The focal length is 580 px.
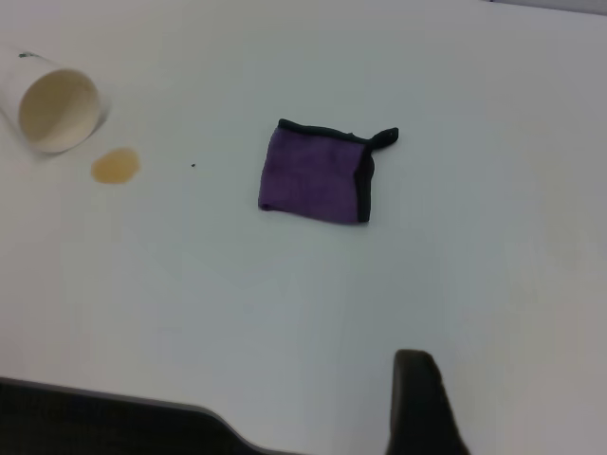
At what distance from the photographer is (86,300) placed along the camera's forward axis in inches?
20.27

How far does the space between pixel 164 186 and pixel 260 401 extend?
0.790ft

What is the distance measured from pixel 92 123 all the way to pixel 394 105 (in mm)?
331

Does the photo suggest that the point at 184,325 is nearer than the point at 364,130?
Yes

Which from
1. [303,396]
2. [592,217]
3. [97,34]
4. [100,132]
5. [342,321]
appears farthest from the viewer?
[97,34]

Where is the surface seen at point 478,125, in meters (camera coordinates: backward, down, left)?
(-0.638, -0.118, -0.198)

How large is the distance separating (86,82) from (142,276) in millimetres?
218

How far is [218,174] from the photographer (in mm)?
594

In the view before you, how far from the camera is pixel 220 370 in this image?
0.482 m

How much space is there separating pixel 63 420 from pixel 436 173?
41.4 cm

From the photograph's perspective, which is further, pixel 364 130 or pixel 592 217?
pixel 364 130

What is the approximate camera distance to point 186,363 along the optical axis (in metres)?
0.485

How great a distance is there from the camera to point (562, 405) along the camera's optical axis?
0.473 m

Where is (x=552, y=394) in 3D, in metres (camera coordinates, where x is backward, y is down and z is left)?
(-0.478, 0.133, -0.208)

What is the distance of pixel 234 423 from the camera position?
460 millimetres

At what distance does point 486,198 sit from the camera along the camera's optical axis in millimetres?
585

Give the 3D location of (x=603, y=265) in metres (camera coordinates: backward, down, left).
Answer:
(-0.545, 0.031, -0.286)

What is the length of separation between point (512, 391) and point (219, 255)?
280mm

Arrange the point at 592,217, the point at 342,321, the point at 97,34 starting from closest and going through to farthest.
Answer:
the point at 342,321 → the point at 592,217 → the point at 97,34

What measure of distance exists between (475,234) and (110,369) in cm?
35.5

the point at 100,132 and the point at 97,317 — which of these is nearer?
the point at 97,317

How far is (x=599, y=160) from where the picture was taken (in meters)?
0.614

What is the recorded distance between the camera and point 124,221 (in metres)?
0.561
